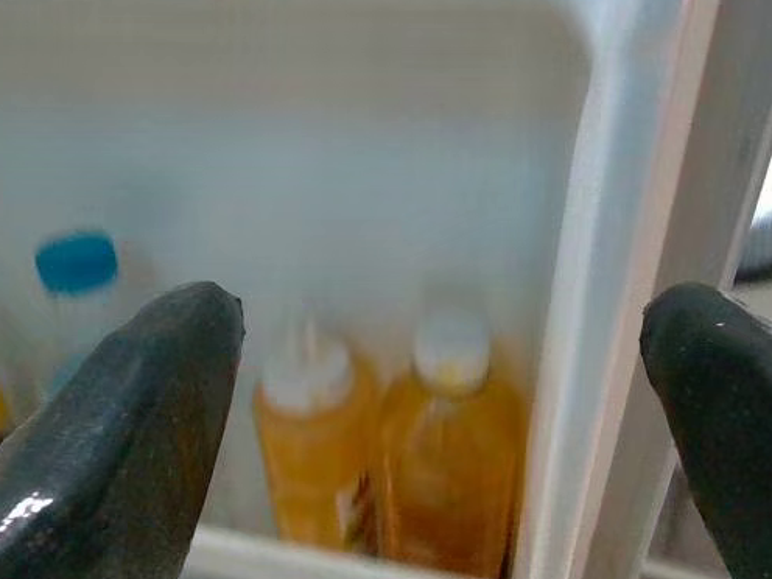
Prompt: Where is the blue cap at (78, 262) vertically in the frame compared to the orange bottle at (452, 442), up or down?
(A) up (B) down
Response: A

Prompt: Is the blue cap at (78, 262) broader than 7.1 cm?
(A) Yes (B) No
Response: B

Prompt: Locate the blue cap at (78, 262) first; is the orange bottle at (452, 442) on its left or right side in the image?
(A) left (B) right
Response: B

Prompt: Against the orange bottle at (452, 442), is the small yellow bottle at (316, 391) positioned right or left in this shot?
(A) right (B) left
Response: B

